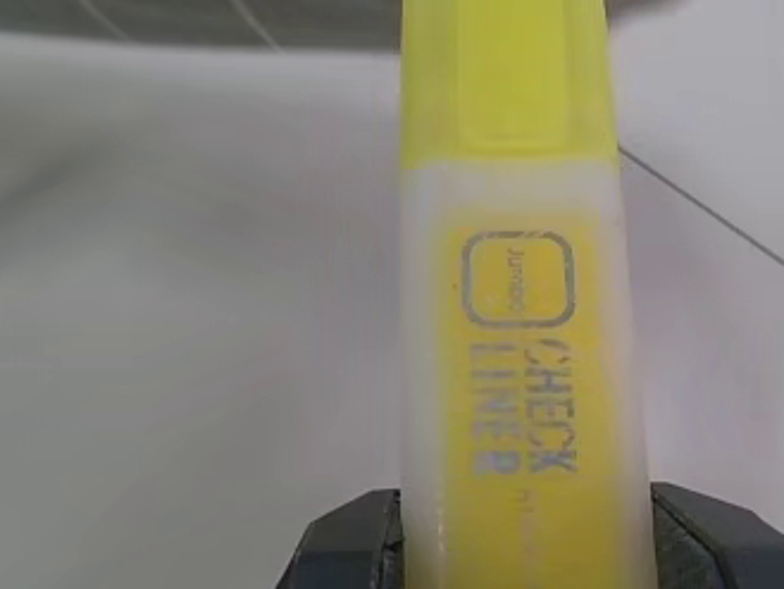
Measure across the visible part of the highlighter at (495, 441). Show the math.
True size ≈ 2.2 cm
Edges: (409, 443), (643, 438)
Size in pixels = √((643 − 409)² + (443 − 438)²) = 234 px
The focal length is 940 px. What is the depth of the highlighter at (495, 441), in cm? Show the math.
Depth = focal length × true size ÷ size in pixels = 940 × 2.2 ÷ 234 = 8.8 cm
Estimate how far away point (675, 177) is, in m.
0.30
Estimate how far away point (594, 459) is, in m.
0.09
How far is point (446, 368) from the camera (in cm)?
9.2
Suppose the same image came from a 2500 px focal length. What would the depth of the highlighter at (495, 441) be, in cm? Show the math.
Depth = focal length × true size ÷ size in pixels = 2500 × 2.2 ÷ 234 = 23.5 cm
